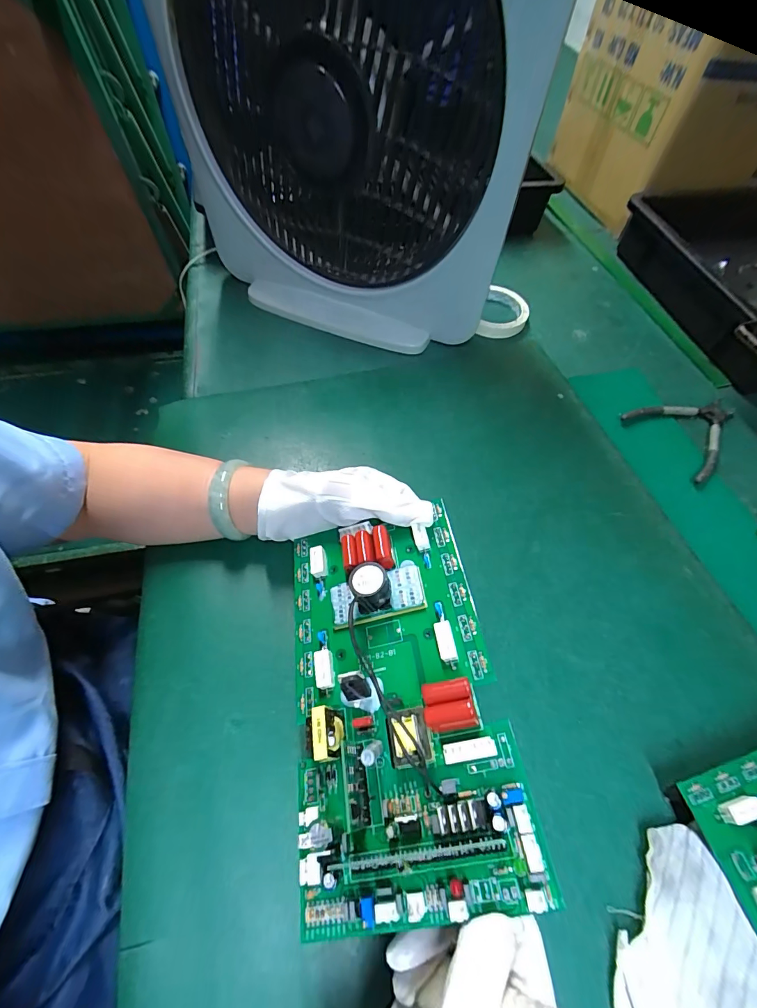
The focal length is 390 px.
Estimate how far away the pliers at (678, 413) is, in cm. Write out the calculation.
Opposite edges: (620, 416), (732, 416)
Physical size across the view: about 13.3 cm
Size in the image = 732 - 620 = 112 px
Depth = focal length * physical size / size in the image = 390 * 13.3 / 112 = 46.3 cm
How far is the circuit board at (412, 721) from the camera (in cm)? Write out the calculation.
Opposite edges: (329, 532), (437, 926)
Physical size across the view: about 24.6 cm
Size in the image = sqrt((437 - 329)^2 + (926 - 532)^2) = 409 px
Depth = focal length * physical size / size in the image = 390 * 24.6 / 409 = 23.5 cm
